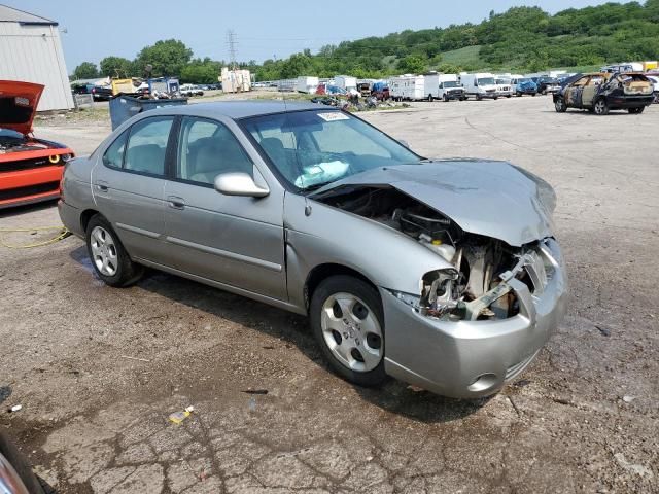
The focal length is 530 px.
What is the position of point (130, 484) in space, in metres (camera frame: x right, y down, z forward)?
(-0.97, 1.15, 2.58)

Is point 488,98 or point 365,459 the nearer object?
point 365,459

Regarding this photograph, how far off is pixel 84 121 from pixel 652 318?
33428mm

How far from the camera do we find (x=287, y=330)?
4078 mm

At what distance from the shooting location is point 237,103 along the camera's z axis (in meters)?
4.50

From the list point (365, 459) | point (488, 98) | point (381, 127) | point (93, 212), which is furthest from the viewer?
point (488, 98)

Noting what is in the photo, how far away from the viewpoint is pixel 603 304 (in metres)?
4.31

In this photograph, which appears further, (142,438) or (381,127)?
(381,127)

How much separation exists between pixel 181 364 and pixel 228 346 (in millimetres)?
363

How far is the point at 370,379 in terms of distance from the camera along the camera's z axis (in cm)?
317

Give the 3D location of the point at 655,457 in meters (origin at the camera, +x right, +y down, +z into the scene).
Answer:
(1.58, 1.02, 2.58)

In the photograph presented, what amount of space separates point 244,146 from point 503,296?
6.61ft

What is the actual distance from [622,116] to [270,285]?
2129cm

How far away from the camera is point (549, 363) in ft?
11.3

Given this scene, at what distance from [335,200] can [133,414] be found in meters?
1.76

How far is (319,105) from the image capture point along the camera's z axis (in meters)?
4.61

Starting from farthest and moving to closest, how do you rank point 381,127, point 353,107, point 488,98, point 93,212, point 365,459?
point 488,98
point 353,107
point 381,127
point 93,212
point 365,459

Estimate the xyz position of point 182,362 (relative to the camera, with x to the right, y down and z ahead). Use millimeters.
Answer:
(-1022, 807, 3699)

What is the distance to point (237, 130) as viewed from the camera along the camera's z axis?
384 cm

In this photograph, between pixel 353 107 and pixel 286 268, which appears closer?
pixel 286 268

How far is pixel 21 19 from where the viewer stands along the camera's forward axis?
36.3 m

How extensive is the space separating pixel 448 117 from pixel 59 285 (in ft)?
72.4

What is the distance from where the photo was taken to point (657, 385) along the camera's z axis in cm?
317
